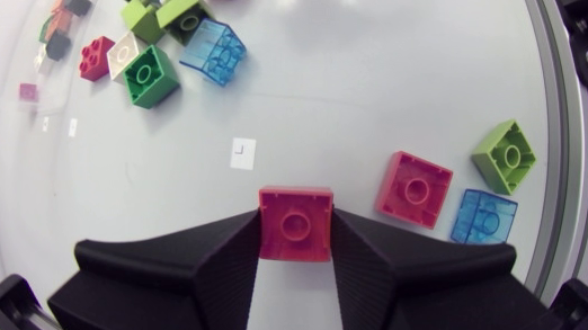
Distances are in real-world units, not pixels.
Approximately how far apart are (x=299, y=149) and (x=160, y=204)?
106 millimetres

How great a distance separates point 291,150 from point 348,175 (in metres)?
0.04

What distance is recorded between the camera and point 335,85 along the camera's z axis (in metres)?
0.14

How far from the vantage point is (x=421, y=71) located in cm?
13.5

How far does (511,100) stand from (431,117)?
70 mm

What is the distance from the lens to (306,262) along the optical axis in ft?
0.48

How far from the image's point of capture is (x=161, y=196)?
16.3 cm

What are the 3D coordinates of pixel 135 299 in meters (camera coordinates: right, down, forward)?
(-0.030, 0.026, 0.037)

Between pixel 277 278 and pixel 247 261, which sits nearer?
pixel 247 261

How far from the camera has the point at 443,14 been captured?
13.2 cm

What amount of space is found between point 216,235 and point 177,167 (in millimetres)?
112

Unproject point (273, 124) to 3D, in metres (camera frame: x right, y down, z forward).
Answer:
(-0.012, -0.024, 0.150)

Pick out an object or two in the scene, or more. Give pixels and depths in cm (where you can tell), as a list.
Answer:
- light green brick (505, 155): 10.6 cm
- desk (395, 67): 13.8 cm
- red brick (295, 214): 10.0 cm
- clear blue brick (484, 217)

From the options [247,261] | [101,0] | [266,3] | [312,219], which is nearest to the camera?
[247,261]

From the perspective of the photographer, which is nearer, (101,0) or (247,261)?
(247,261)

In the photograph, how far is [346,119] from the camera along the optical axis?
0.469 ft

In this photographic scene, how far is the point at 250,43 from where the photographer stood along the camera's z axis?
0.505ft

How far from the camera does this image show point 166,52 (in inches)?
6.52
